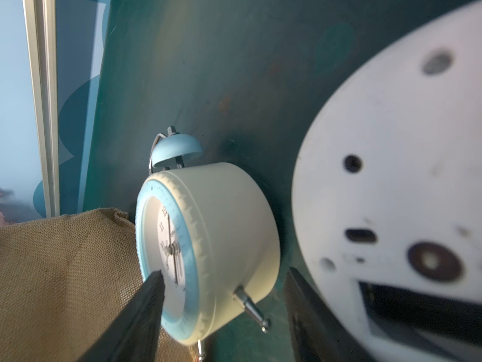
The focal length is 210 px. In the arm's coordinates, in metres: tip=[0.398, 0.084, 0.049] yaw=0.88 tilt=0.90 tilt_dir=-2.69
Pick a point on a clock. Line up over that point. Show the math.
Clock: pixel (210, 248)
Going straight down, the gripper lands at: (218, 289)
Error right in the picture ≈ 0.000 m
Error up in the picture ≈ 0.019 m
Picture right, in the arm's axes = (cos(yaw), sin(yaw)) = (cos(0.88), sin(0.88)) = (0.637, 0.771)
Picture up, in the arm's axes = (-sin(yaw), cos(yaw)) = (-0.771, 0.637)
Move = error right * picture right + error up * picture up = 0.000 * (0.637, 0.771) + 0.019 * (-0.771, 0.637) = (-0.015, 0.012) m
New position = tip + move = (0.398, 0.084) + (-0.015, 0.012) = (0.383, 0.096) m
Distance to move = sqrt((-0.015)^2 + 0.012^2) = 0.019 m
Lined up before the move (within 0.02 m)? 0.019 < 0.02, so yes
